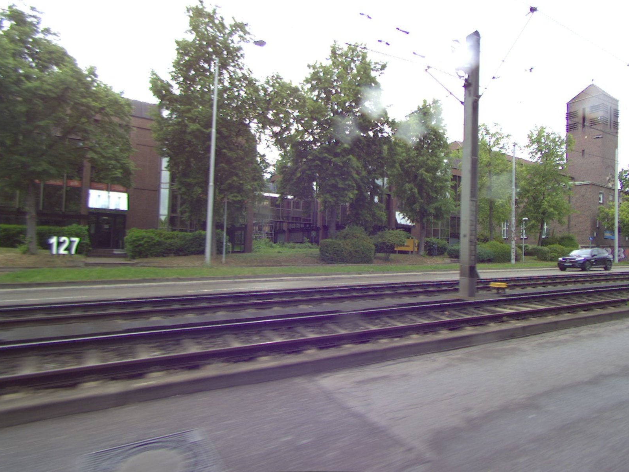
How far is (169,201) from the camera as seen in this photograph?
28.7m

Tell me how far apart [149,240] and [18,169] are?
23.6 ft

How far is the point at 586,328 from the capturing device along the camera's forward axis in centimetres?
676

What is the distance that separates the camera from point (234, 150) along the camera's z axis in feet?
73.4

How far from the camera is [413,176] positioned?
3176 centimetres

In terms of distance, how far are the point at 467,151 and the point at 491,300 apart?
4.08 meters

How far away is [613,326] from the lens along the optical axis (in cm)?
690

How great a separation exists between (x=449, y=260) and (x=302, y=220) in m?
20.4

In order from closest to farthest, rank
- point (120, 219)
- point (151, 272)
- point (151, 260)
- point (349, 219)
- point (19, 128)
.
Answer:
point (151, 272)
point (19, 128)
point (151, 260)
point (349, 219)
point (120, 219)

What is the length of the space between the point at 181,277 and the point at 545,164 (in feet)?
132

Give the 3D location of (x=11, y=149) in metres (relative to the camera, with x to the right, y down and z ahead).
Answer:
(-14.56, -3.99, 18.79)

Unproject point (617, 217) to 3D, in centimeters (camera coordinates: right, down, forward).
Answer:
(3532, -207, 4476)

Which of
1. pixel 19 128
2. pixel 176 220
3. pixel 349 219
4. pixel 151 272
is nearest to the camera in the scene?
pixel 151 272

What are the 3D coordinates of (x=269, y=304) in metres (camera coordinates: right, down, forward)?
(-1.05, 1.53, 8.99)

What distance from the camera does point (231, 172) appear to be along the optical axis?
2237 centimetres

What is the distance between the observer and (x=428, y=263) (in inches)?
1011

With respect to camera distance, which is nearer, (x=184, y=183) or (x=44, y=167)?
(x=44, y=167)

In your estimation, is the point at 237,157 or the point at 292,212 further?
the point at 292,212

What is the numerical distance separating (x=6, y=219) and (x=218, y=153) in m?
19.3

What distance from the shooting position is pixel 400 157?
31.4 meters

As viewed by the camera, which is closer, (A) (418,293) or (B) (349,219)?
(A) (418,293)

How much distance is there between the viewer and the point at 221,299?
387 inches

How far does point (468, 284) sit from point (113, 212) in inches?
1051
